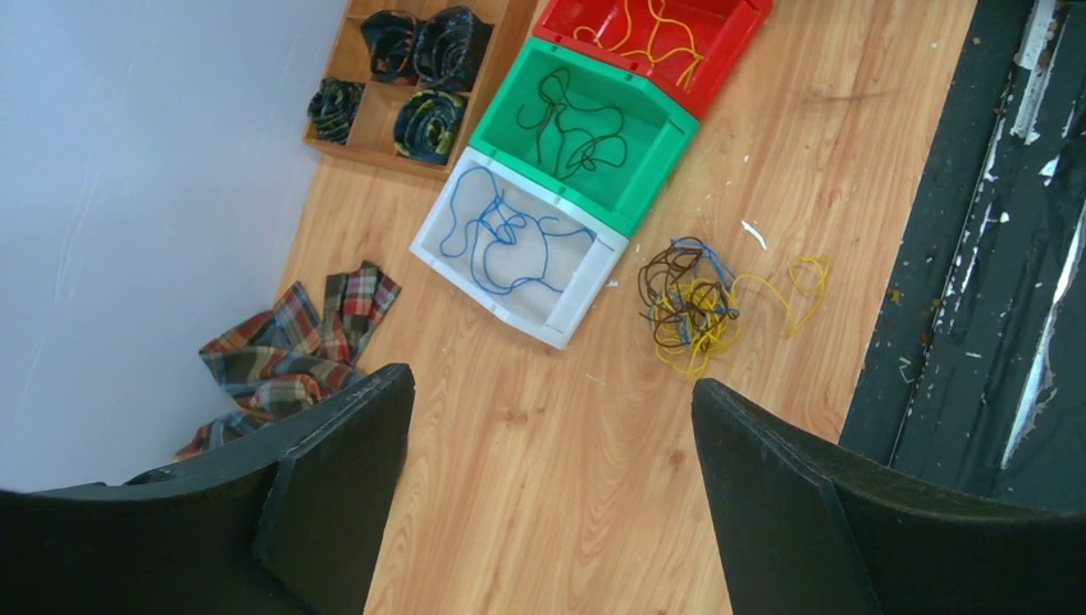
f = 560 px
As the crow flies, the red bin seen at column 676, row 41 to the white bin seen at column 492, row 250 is 280 millimeters.
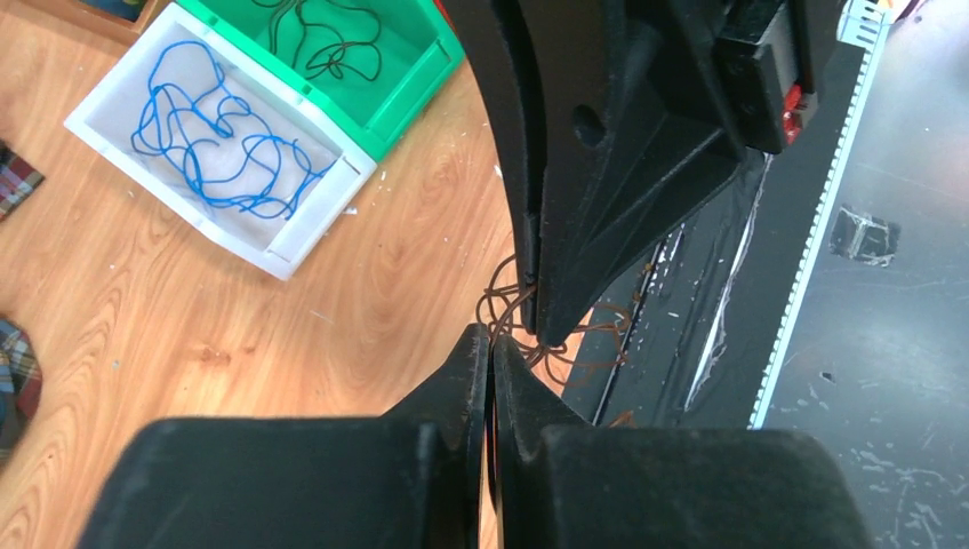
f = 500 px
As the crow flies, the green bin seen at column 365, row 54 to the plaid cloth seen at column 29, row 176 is 306 millimeters.
